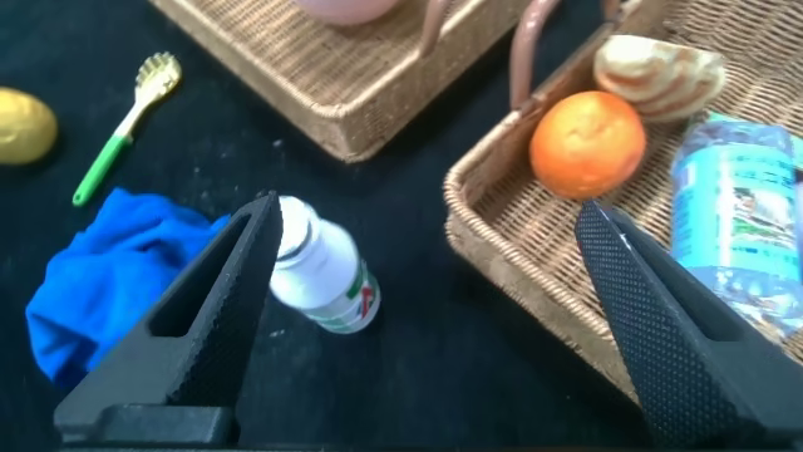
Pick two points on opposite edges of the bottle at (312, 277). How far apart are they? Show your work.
Physical size ≈ 5.0 cm
Opposite edges: (292, 308), (345, 230)
Apparent size = √((345 - 292)² + (308 - 230)²) = 94 px
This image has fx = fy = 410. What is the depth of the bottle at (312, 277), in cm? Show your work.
Distance from the camera = focal length · physical size / apparent size = 410 · 5.0 / 94 = 21.8 cm
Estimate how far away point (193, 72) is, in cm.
43.7
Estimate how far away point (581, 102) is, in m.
0.267
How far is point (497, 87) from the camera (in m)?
0.378
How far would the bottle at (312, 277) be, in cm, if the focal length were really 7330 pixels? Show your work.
Distance from the camera = focal length · physical size / apparent size = 7330 · 5.0 / 94 = 389.9 cm
